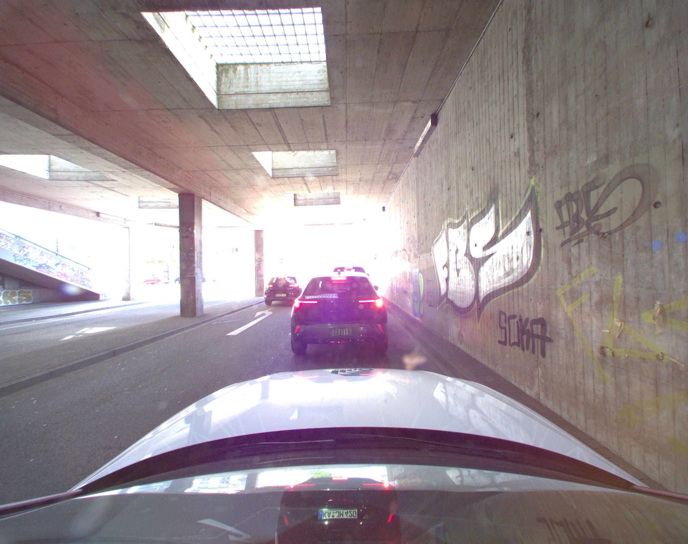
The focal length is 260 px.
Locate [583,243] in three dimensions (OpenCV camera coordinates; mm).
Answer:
(2039, -236, 2242)

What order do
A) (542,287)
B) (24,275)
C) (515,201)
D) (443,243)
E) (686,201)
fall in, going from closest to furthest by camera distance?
(686,201)
(542,287)
(515,201)
(443,243)
(24,275)

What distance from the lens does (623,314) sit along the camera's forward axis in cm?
192

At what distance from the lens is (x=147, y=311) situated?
36.4 ft

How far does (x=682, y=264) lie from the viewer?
5.20 feet

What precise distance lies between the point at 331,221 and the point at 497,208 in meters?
14.0

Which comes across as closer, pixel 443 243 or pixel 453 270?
pixel 453 270

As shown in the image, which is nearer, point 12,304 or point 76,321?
point 76,321

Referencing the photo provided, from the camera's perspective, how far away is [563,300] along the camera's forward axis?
2464mm

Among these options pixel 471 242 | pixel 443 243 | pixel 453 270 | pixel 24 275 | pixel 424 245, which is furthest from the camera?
pixel 24 275

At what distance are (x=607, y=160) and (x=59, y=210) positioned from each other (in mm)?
18356

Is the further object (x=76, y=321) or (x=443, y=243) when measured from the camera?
(x=76, y=321)

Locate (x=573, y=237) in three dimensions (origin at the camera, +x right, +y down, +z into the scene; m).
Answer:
(2.03, -0.29, 2.33)

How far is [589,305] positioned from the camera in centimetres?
219

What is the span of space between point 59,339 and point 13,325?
16.7ft

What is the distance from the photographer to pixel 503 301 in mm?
3387

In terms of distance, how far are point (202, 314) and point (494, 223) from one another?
9092mm

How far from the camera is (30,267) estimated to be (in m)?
12.2

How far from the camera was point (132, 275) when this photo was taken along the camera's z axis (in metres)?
15.8

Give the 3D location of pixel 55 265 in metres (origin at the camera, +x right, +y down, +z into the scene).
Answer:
(-15.05, -0.25, 13.20)

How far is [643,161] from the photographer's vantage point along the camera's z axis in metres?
1.76

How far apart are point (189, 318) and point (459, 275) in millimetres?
8016

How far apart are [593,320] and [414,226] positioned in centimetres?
587
